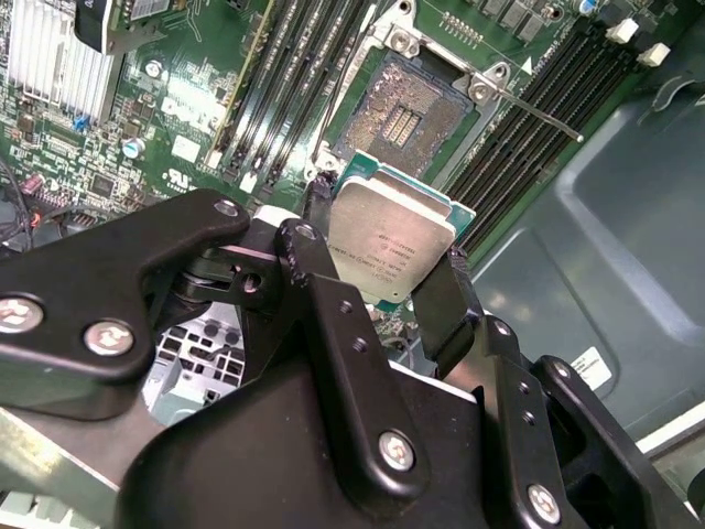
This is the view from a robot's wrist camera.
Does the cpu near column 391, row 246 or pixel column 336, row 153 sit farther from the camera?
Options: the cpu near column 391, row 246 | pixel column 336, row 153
pixel column 336, row 153
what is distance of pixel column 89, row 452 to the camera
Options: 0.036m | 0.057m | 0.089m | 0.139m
0.057m
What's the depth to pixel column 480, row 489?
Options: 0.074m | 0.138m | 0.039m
0.074m
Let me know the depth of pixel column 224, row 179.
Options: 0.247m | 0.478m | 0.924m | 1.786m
0.247m
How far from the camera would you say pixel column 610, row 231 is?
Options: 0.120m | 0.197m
0.197m
